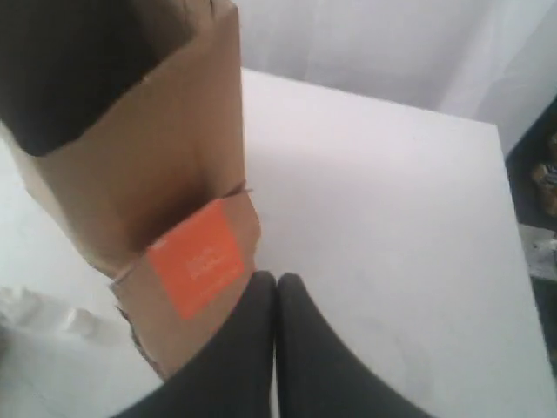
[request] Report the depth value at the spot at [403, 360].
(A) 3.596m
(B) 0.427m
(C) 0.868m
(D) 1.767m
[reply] B
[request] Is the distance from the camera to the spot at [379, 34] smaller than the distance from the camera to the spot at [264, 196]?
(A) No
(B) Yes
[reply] A
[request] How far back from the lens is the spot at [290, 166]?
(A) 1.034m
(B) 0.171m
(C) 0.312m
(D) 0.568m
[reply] D
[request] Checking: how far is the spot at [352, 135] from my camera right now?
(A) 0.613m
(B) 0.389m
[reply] A
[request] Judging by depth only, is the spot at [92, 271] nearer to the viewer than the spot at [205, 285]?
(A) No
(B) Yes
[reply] A
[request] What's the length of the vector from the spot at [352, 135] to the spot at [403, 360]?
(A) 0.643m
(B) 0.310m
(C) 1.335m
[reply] B
